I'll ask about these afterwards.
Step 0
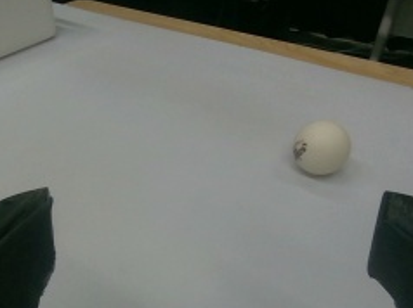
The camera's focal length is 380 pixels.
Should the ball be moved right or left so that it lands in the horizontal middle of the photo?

left

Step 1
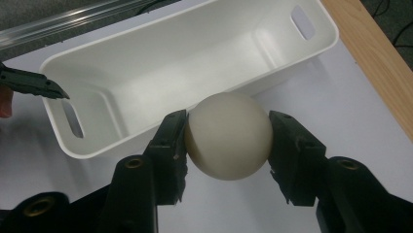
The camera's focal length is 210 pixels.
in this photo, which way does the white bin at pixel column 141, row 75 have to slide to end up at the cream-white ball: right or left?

right

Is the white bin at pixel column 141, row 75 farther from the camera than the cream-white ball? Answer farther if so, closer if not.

farther

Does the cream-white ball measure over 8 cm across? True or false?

false

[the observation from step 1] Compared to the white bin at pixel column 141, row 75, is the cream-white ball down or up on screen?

down

